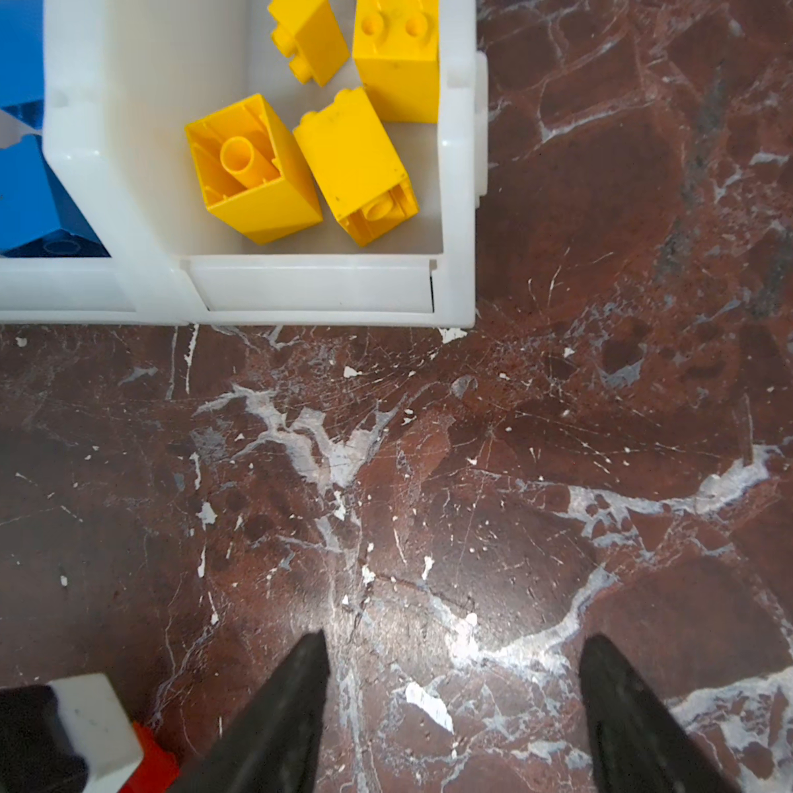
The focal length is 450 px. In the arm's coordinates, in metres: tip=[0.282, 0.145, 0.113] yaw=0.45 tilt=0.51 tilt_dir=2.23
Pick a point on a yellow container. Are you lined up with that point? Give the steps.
Yellow container: at (458, 171)
Spot straight below the gripper: (481, 527)
Gap right in the image ~ -0.003 m
Gap up in the image ~ 0.113 m
Image right, in the arm's axes = (cos(yaw), sin(yaw)) = (cos(0.45), sin(0.45)) = (0.900, 0.435)
Image up, in the arm's axes = (-sin(yaw), cos(yaw)) = (-0.435, 0.900)
Move = gap right * image right + gap up * image up = -0.003 * (0.900, 0.435) + 0.113 * (-0.435, 0.900) = (-0.052, 0.100) m
Goal = tip + move = (0.282, 0.145) + (-0.052, 0.100) = (0.230, 0.245) m
Length of the move = sqrt((-0.052)**2 + 0.100**2) = 0.113 m
Lined up (within 0.02 m)? 0.113 >= 0.02, so no
